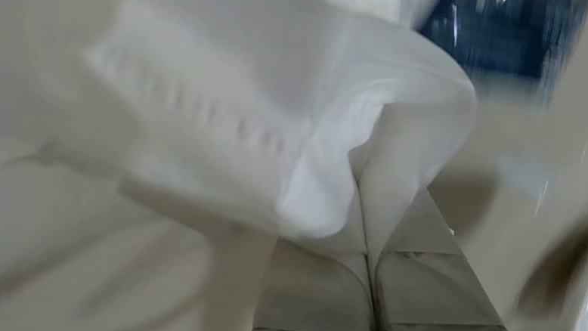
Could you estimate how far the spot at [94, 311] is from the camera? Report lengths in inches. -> Looks like 7 inches.
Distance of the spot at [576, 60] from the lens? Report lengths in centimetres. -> The spot at [576, 60] sits about 20 centimetres away.
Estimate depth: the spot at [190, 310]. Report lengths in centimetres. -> Looks like 19 centimetres.
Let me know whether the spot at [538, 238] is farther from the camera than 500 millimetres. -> no
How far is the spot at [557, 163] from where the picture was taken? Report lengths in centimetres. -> 23 centimetres or so.
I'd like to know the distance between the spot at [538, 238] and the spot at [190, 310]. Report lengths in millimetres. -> ~177 millimetres
